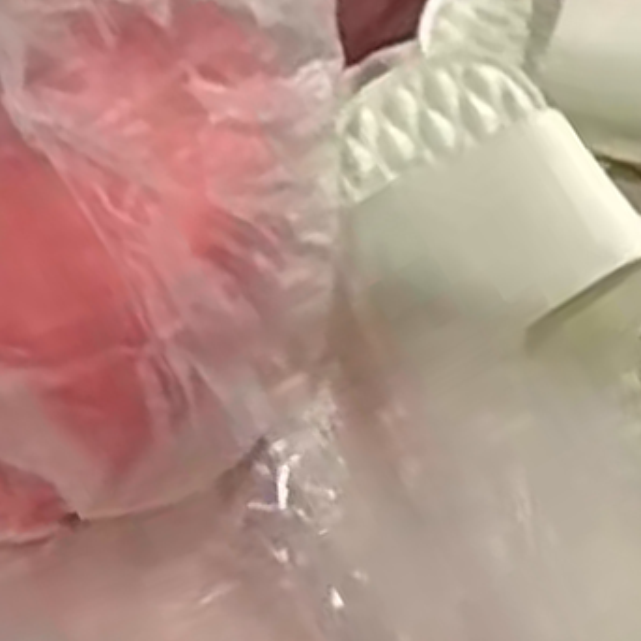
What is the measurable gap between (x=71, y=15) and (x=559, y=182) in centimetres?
18.6

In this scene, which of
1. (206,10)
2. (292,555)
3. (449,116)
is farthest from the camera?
(449,116)

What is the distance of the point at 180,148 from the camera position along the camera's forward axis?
531mm

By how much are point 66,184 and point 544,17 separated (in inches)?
10.41

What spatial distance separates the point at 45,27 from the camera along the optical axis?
0.526m

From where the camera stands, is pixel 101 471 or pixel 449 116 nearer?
pixel 101 471

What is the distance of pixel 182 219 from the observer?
520 mm

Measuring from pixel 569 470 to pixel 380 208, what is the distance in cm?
13.8

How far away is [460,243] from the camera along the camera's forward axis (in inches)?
21.91

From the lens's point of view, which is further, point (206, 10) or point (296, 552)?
point (206, 10)

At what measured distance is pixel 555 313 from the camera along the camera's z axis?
21.46 inches

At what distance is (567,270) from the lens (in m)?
0.542

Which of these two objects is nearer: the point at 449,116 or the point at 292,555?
the point at 292,555

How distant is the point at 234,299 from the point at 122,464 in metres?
0.071

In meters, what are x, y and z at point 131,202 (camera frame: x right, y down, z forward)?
(-0.064, -0.039, 0.514)

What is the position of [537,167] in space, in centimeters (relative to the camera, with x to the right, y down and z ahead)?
(8.1, -5.7, 56.6)

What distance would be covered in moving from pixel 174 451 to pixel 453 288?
11.8cm

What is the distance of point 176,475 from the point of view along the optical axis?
537mm

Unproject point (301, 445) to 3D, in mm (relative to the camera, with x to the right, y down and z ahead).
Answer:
(-6, 43, 512)

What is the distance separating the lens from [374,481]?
52.9 centimetres

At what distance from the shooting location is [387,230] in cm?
57.5

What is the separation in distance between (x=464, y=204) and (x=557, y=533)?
0.438 feet

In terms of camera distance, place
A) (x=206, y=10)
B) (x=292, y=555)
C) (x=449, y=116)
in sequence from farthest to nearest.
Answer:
(x=449, y=116), (x=206, y=10), (x=292, y=555)
